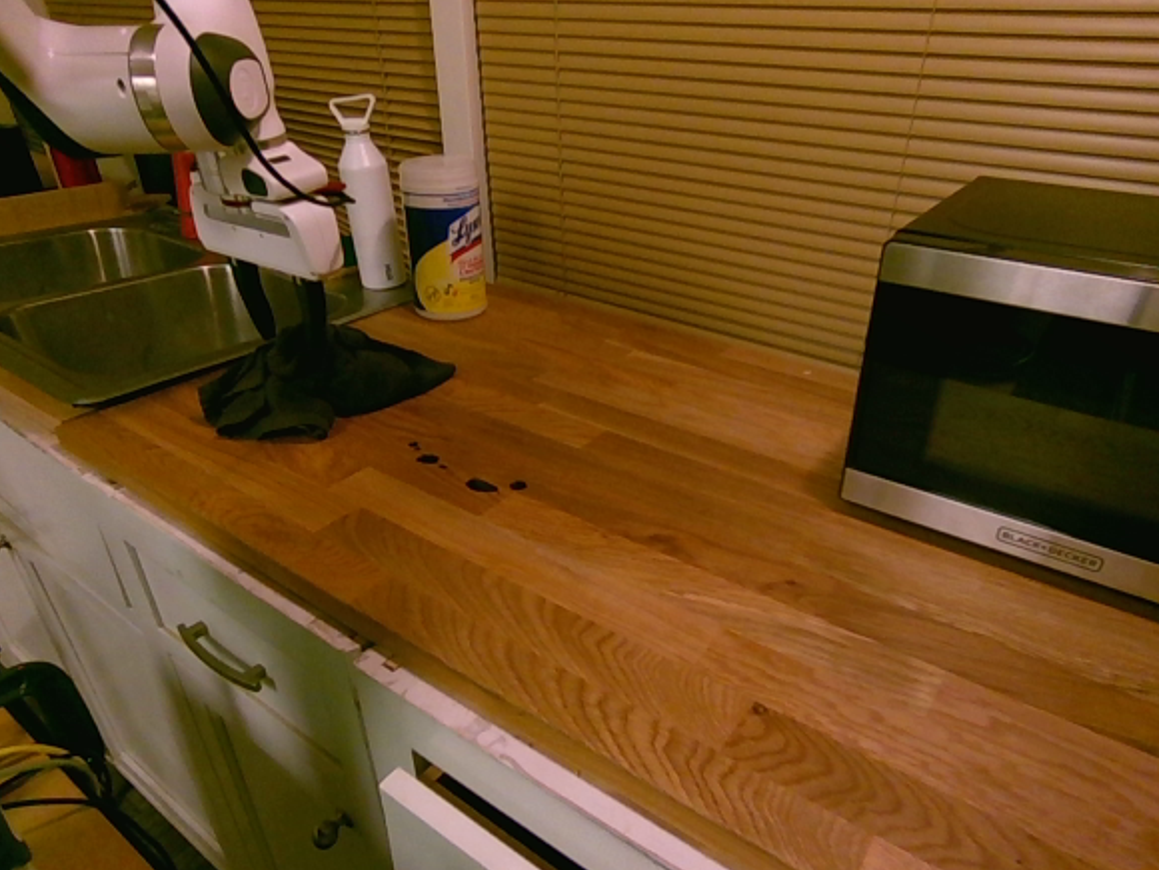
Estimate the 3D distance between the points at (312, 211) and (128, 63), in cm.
17.8
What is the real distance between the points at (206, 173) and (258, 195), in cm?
6.2
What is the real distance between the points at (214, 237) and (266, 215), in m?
0.115
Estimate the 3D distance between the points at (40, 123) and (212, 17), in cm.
16.1
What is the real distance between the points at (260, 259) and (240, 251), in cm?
3.4
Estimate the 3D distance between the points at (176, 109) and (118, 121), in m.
0.050
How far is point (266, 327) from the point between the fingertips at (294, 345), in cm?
4.3
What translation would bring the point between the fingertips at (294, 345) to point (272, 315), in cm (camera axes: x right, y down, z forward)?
-2.9, -3.6, 1.2
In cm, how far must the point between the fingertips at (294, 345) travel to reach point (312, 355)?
4.9
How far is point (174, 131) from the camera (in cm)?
64.0
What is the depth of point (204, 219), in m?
0.835
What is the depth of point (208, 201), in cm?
81.5
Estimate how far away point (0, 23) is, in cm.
55.0
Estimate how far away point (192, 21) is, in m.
0.637
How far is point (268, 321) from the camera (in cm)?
89.1
